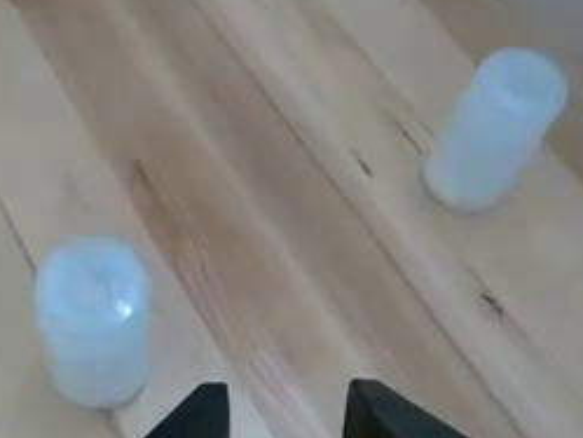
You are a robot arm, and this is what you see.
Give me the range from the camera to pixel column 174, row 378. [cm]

That's 26.1 cm.

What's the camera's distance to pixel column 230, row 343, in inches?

Maybe 10.7 in.

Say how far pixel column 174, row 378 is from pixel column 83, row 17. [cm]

I get 17.8 cm.

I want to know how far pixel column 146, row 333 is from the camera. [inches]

Somewhere near 8.8 in.

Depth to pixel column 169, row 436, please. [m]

Pixel column 169, row 436 sits about 0.082 m away.

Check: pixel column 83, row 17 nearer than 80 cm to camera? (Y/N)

Y

